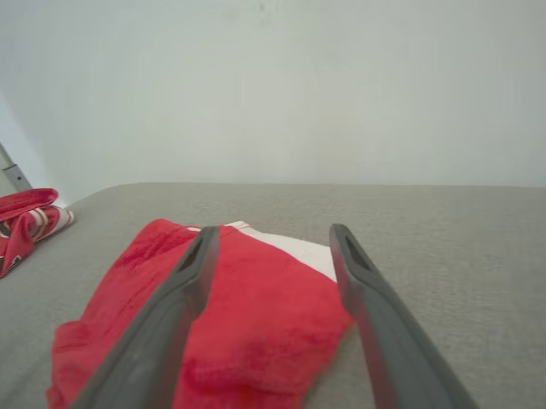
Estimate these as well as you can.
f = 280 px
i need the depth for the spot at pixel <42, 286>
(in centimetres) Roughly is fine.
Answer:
30 centimetres
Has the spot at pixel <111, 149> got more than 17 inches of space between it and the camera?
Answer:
yes
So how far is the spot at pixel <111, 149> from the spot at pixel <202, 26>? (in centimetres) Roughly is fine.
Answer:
45 centimetres
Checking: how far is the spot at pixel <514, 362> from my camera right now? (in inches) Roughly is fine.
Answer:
5 inches
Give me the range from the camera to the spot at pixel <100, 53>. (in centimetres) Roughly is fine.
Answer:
66 centimetres
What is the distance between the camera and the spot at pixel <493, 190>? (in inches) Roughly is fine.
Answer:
12 inches
